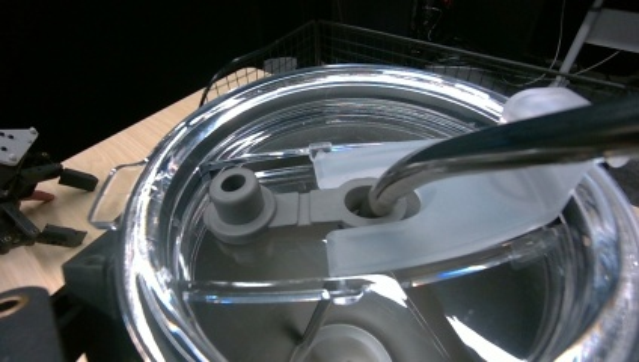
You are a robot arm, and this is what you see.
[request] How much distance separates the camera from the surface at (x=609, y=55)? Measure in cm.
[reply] I'd estimate 156.6 centimeters.
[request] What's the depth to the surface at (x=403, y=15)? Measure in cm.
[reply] Its depth is about 150.7 centimeters.
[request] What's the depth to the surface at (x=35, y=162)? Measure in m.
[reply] I'd say 0.395 meters.
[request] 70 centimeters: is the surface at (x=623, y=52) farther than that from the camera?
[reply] yes
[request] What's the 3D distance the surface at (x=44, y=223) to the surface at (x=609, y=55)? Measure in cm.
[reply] I'd say 219.2 centimeters.
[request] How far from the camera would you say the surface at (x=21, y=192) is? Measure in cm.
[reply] Roughly 37.1 centimeters.
